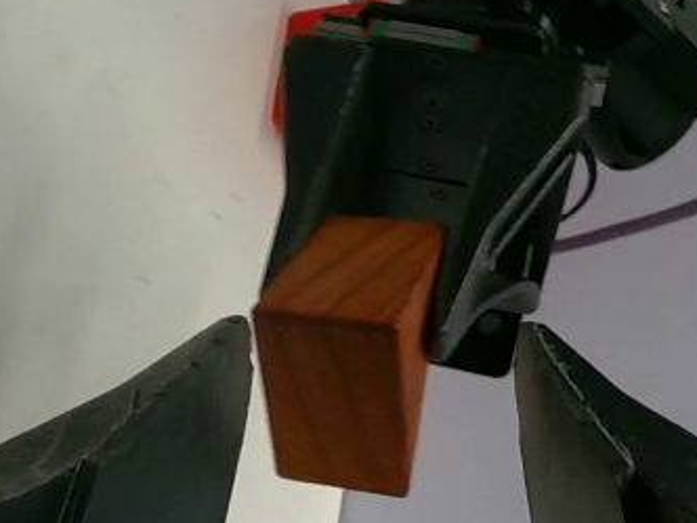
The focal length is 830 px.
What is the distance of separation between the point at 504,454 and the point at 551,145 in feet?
1.752

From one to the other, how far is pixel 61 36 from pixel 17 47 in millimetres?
33

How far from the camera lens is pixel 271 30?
25.62 inches

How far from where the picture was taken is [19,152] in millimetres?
417

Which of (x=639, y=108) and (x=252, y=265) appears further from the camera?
(x=252, y=265)

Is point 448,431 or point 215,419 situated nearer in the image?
point 215,419

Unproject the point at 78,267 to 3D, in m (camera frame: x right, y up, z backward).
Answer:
(-0.143, -0.003, -0.451)

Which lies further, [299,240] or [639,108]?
[639,108]

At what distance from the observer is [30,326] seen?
419 mm

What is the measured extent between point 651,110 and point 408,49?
13.6 cm

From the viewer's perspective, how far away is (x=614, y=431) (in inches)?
3.61

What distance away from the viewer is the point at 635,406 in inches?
3.98

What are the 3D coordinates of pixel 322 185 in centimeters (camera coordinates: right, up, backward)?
(-0.6, 1.7, -18.9)

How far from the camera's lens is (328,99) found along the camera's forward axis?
199mm

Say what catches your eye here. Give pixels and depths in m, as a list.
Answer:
- wedge (343, 351): 0.156 m

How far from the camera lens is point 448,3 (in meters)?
0.250

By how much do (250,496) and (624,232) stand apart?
394 mm

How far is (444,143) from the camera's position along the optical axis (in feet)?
0.667
